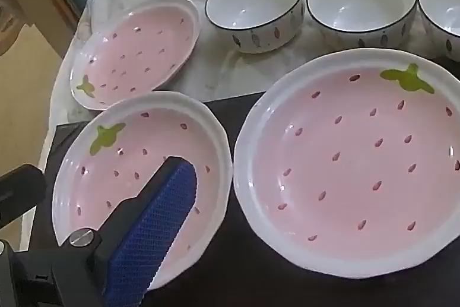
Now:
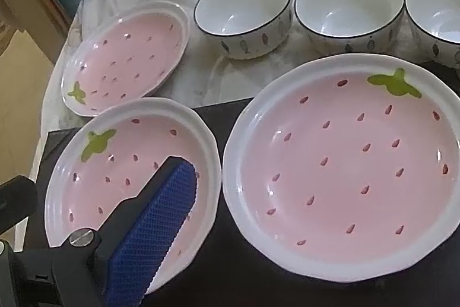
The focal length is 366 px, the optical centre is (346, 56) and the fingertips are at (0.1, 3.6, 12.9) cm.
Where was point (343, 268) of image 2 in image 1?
[354, 264]
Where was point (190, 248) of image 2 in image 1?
[198, 244]
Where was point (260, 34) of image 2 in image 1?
[272, 28]
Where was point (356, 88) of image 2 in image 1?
[368, 83]
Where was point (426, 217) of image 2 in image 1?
[438, 213]
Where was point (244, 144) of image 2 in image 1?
[255, 139]
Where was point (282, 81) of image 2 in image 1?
[293, 75]
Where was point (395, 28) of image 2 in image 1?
[407, 23]
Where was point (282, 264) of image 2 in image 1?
[292, 260]
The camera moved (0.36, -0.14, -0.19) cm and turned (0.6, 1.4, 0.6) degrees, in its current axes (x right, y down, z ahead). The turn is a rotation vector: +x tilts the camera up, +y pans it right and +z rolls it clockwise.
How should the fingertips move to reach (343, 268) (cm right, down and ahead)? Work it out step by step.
In image 1: (354, 264)
Lens distortion: too large to triangulate
Depth ≈ 20.7 cm
Right of the camera ≈ -0.1 cm
Down from the camera ≈ 13.6 cm
From the fingertips = (right, down, depth) - fingertips = (-0.1, 13.6, 20.7) - (0.1, 3.6, 12.9) = (-0.2, 10.0, 7.8) cm
Between the fingers? no
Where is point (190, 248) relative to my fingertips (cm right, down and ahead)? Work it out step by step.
In image 1: (198, 244)
Lens distortion: too large to triangulate
Depth ≈ 23.1 cm
Right of the camera ≈ -11.8 cm
Down from the camera ≈ 14.5 cm
From the fingertips = (right, down, depth) - fingertips = (-11.8, 14.5, 23.1) - (0.1, 3.6, 12.9) = (-11.9, 10.9, 10.2) cm
Between the fingers? no
